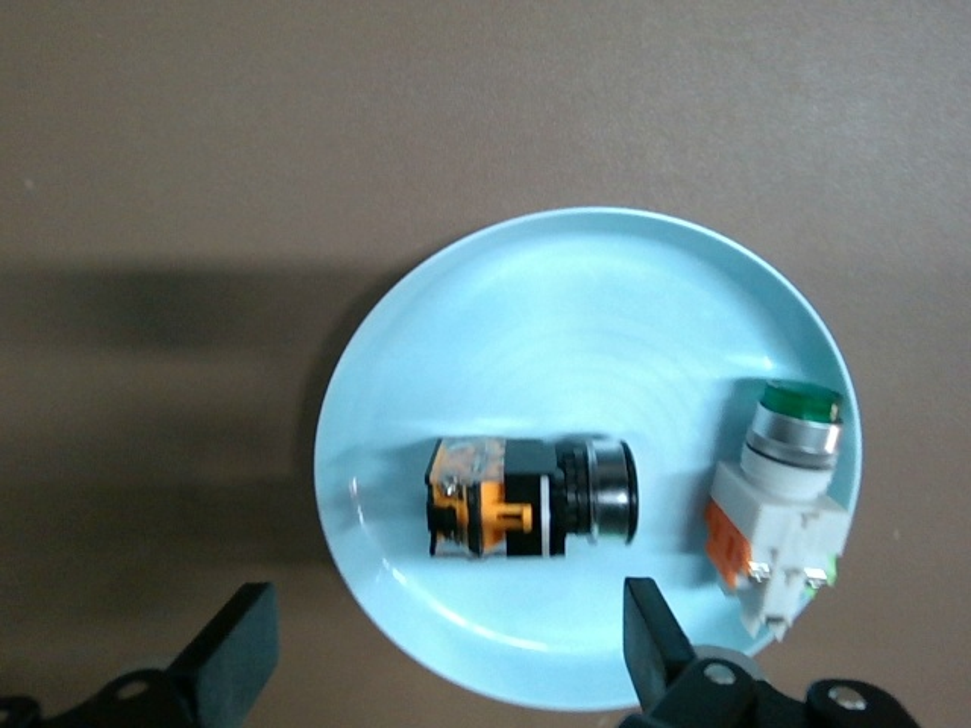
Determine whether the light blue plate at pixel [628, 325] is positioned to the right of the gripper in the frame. Yes.
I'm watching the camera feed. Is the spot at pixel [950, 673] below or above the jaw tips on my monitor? Below.
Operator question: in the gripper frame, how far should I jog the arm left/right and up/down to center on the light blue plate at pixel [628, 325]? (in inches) 2.3 inches to the right, 2.9 inches up.
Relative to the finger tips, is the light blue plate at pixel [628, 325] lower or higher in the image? Higher.
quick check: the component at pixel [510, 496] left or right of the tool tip Right.
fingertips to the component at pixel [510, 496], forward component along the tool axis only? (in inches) ~0.8 inches.
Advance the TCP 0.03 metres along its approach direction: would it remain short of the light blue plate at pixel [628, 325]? Yes.
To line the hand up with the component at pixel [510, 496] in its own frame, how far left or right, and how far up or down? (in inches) 0.6 inches to the right, 0.9 inches up.
